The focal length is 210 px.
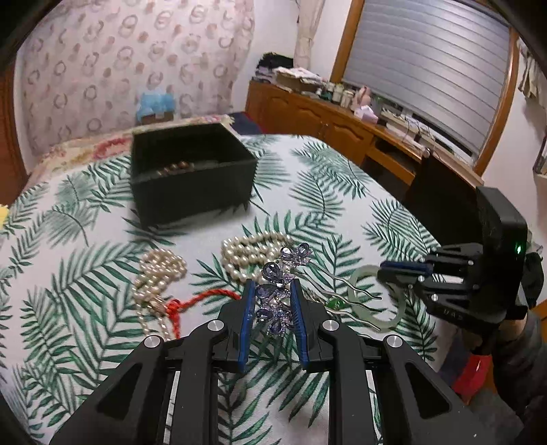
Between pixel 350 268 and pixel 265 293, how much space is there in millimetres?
116

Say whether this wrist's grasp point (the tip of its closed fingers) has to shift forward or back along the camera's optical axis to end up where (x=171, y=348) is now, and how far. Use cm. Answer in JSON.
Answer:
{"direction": "back", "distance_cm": 6.2}

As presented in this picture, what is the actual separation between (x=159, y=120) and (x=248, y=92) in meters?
1.04

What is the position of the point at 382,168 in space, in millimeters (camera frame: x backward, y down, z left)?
(-1269, -446, -758)

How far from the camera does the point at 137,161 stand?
0.728ft

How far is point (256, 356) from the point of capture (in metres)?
0.13

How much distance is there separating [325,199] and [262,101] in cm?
197.5

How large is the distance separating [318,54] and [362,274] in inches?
89.08

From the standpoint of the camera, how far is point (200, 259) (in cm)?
17.8

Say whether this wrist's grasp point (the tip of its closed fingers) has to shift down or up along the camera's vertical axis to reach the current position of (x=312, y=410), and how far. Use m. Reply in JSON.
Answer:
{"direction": "down", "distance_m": 0.090}

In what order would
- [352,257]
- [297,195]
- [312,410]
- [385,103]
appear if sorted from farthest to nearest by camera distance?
[385,103]
[297,195]
[352,257]
[312,410]

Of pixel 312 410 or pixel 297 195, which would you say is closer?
pixel 312 410

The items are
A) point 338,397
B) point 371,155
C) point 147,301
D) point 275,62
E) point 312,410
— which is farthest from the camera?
point 275,62

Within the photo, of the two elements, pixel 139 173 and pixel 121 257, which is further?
pixel 139 173

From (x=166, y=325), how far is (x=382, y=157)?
1328 millimetres

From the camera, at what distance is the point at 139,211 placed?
16.8 centimetres

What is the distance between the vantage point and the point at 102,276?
0.14m

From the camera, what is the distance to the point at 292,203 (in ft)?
0.86

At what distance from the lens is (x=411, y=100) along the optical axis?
112.0cm

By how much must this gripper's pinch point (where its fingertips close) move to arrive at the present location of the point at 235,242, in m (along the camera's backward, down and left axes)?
(-0.064, -0.026, 0.035)

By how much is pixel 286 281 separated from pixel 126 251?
15.0 cm

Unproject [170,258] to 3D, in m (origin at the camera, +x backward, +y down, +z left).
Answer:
(-0.164, 0.022, 0.089)

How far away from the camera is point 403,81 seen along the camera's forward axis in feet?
3.58

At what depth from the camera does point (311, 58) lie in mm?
1574

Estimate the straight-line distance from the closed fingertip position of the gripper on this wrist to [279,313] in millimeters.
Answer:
17

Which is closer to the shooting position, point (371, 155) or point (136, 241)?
point (136, 241)

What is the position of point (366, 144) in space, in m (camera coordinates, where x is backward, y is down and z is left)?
(-1.151, -0.555, -0.586)
